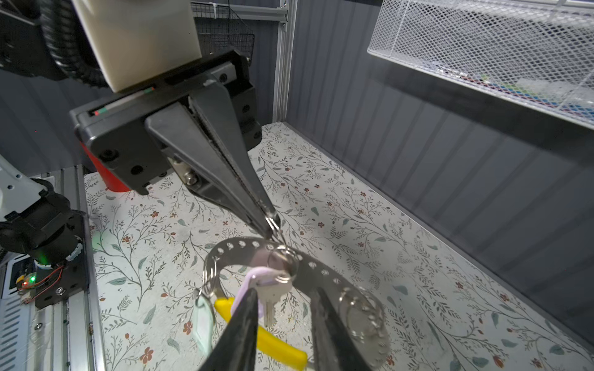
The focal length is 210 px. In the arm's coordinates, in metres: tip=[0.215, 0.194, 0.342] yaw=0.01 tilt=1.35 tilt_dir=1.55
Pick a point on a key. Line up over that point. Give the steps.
Key: pixel (279, 282)
Where the gripper would land: below the picture
Gap right in the picture ≈ -0.001 m
Gap up in the picture ≈ 0.013 m
Picture right, in the arm's axes = (cos(yaw), sin(yaw)) = (cos(0.01), sin(0.01)) = (1.000, 0.010)
Picture up, in the arm's axes = (-sin(yaw), cos(yaw)) = (-0.010, 1.000)
Move = gap right * picture right + gap up * picture up = -0.001 * (1.000, 0.010) + 0.013 * (-0.010, 1.000) = (-0.001, 0.013) m
Target = tip + move = (0.215, 0.194) + (-0.001, 0.013) = (0.214, 0.207) m
Length of the move = sqrt((-0.001)^2 + 0.013^2) = 0.013 m
Lined up to begin with (within 0.02 m)? 0.013 < 0.02, so yes
